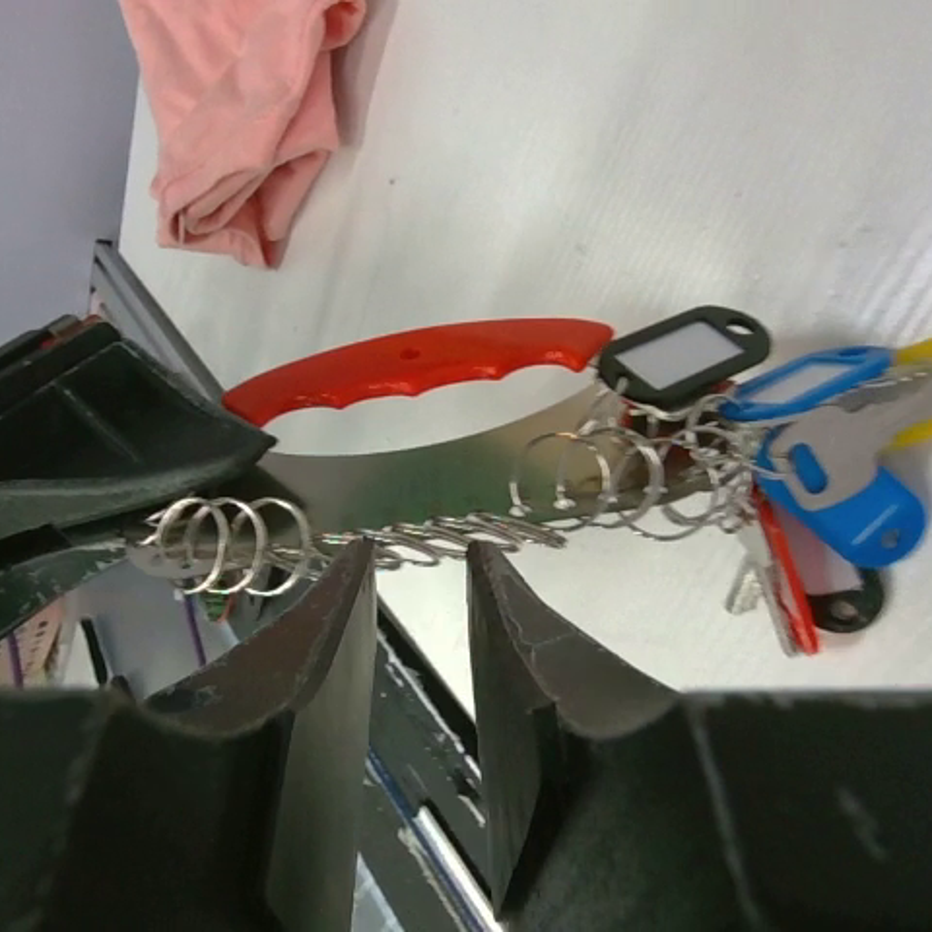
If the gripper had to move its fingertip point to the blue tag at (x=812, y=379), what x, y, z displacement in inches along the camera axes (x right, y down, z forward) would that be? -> (3.4, -1.4, 0.6)
